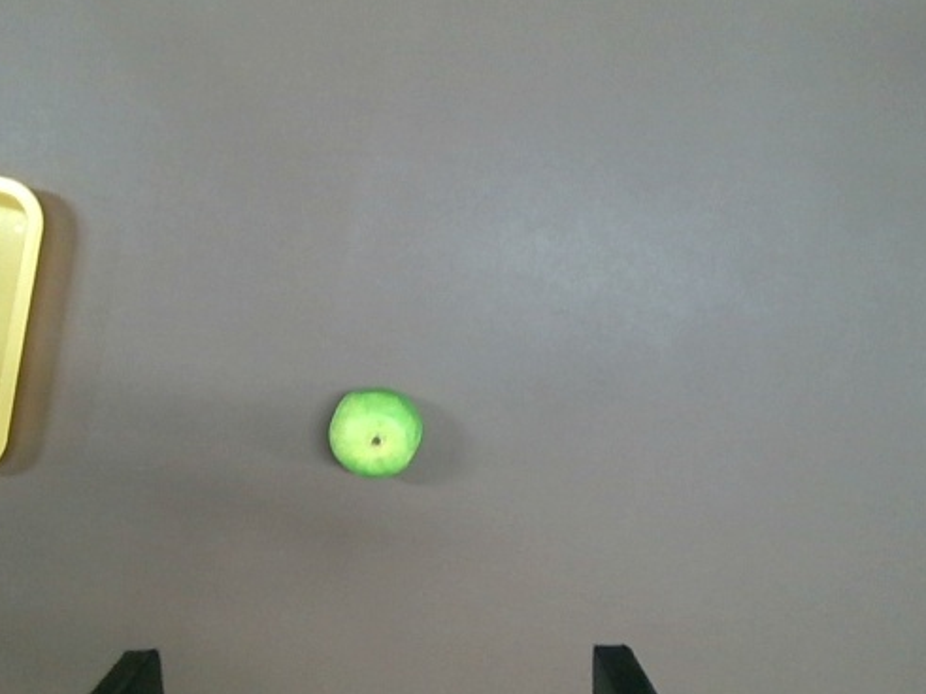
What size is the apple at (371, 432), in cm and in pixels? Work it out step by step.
Actual size ~ 7.7 cm
Edges: (329, 432), (421, 432)
Size in the image = 421 - 329 = 92 px
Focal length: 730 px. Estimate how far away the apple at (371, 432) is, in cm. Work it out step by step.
Distance = focal length * actual size / size in the image = 730 * 7.7 / 92 = 61.1 cm
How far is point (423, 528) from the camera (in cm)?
67.2
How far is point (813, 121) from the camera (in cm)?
62.2
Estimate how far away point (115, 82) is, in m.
0.642
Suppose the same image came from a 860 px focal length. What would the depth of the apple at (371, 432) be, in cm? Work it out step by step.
Distance = focal length * actual size / size in the image = 860 * 7.7 / 92 = 72.0 cm
